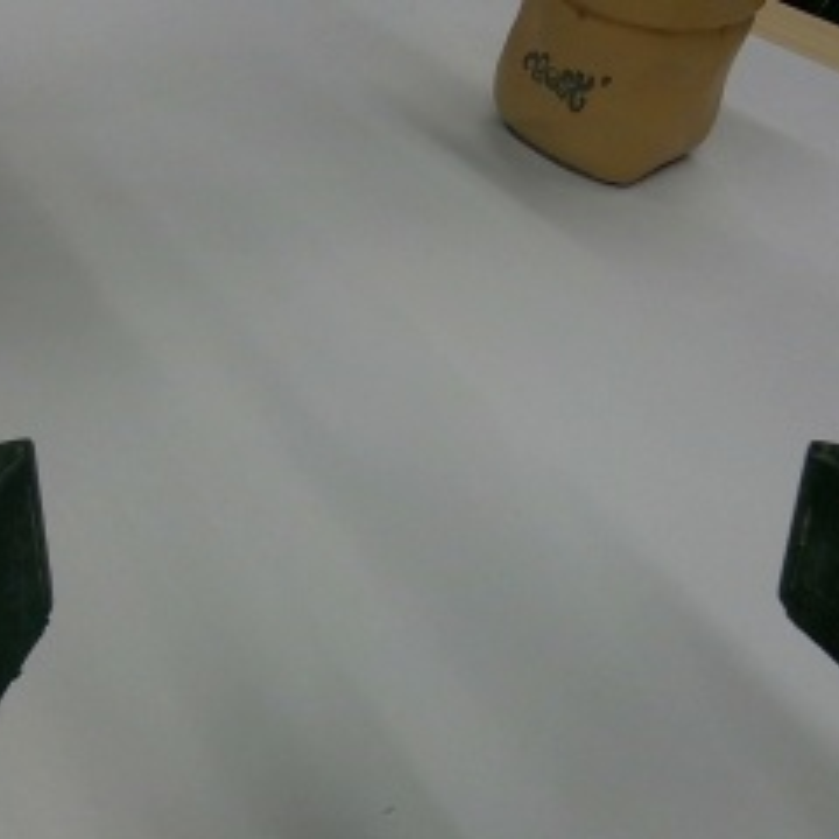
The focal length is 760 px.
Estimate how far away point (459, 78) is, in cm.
34.2
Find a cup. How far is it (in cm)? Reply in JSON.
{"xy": [613, 89], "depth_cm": 26.0}
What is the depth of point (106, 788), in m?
0.147
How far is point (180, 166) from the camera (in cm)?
29.2
